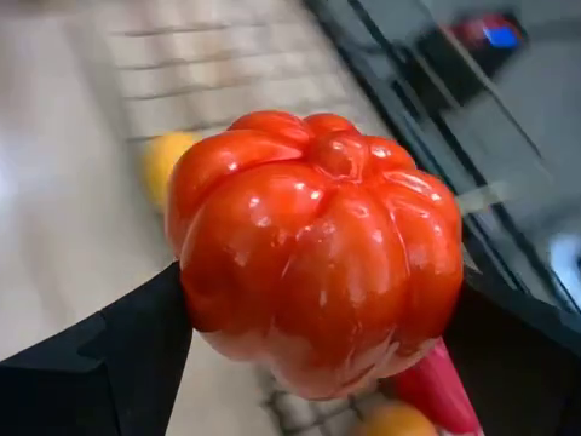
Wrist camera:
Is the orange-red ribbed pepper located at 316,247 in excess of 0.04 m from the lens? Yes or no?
yes
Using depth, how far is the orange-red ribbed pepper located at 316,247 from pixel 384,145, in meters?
approximately 0.043 m
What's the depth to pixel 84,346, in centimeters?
approximately 6.2 cm
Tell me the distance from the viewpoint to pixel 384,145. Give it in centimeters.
approximately 10.7 cm
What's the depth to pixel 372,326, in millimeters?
approximately 78 mm
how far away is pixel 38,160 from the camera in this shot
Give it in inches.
approximately 12.2 in
